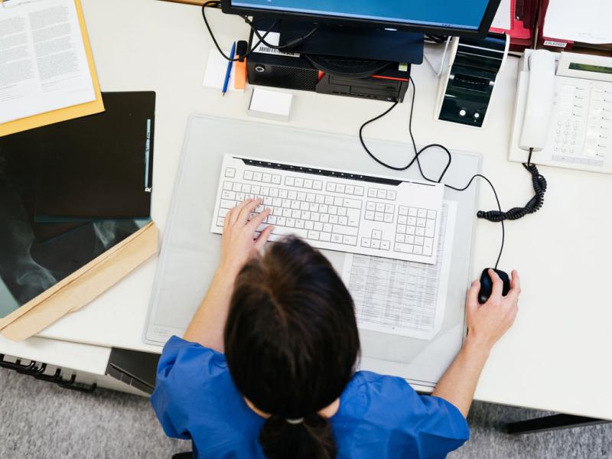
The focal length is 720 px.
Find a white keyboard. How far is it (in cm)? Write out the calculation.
Pixel: (336, 207)
Endpoints: (219, 184), (437, 228)
Span in the image = sqrt((437 - 219)^2 + (228 - 184)^2) = 222 px
Real span: about 45.1 cm
Distance from the camera = focal length * real span / span in the image = 720 * 45.1 / 222 = 146.3 cm
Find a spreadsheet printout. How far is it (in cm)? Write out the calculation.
Pixel: (403, 288)
Endpoints: (357, 324), (454, 234)
Span in the image = sqrt((454 - 357)^2 + (324 - 234)^2) = 132 px
Real span: about 26.2 cm
Distance from the camera = focal length * real span / span in the image = 720 * 26.2 / 132 = 142.9 cm
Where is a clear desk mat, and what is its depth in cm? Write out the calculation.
Pixel: (320, 151)
Endpoints: (174, 200), (467, 275)
Span in the image = sqrt((467 - 174)^2 + (275 - 200)^2) = 302 px
Real span: about 61.6 cm
Distance from the camera = focal length * real span / span in the image = 720 * 61.6 / 302 = 146.9 cm
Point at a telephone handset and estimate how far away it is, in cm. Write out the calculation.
Pixel: (538, 101)
Endpoints: (532, 150), (545, 50)
Span in the image = sqrt((545 - 532)^2 + (150 - 50)^2) = 101 px
Real span: about 21.0 cm
Distance from the camera = focal length * real span / span in the image = 720 * 21.0 / 101 = 149.7 cm
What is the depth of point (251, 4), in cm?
138.5
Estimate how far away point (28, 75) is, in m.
1.513
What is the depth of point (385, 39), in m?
1.455
